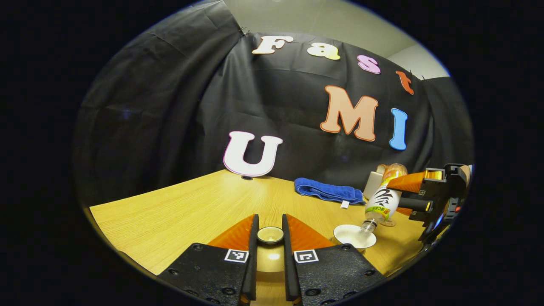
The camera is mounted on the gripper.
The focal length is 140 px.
Find the distance between point column 298, row 58 and the camera. Use millimeters. Number only.

711

From the camera, how far is point column 260, row 80? Use millimeters. Number only.

803

Next, the distance between point column 315, row 205 and point column 260, row 80. Use millimeters. Number only.

894

Is point column 303, row 120 further back in the scene than point column 280, row 187? Yes or no?

Yes

camera to point column 315, row 205 distance pls
Use millimeters. Number only.

439

Between point column 382, row 111 and point column 217, row 183, how far is it? Use millimeters. Number only.

1034

Tell me the distance between the camera and point column 382, row 111. Use millimeters. Number only.

626

How far back from the lens is point column 217, row 183? Use millimeters. Number only.

455

